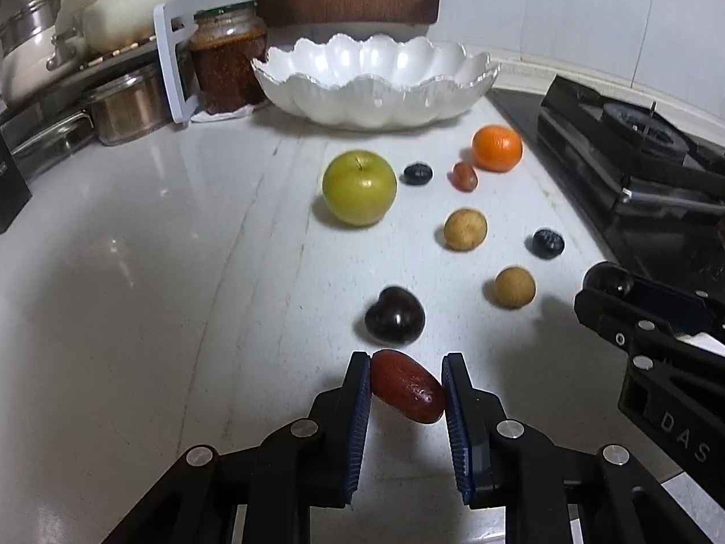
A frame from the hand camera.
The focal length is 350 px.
The camera sees the red date at x=402, y=381 at a depth of four inches.
For the green apple, the width is two inches.
Of the jar at x=230, y=37 and the green apple, the one with the larger depth is the jar.
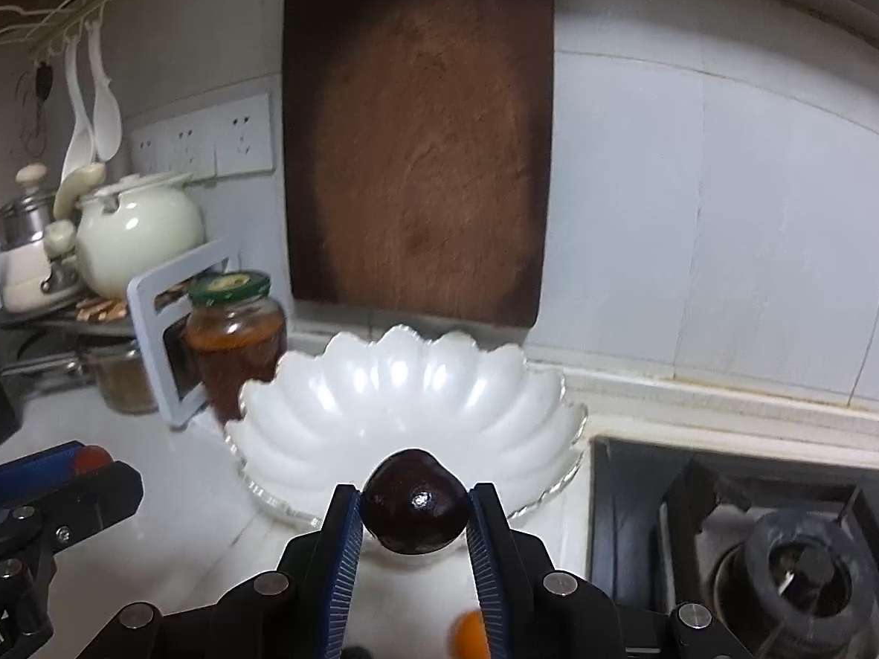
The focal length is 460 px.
The camera sees the dark round fruit at x=413, y=504 at a depth of four inches.
For the dark round fruit at x=413, y=504, the width is one inch.
Of the wooden cutting board and the white scalloped bowl, the one with the larger depth is the white scalloped bowl.
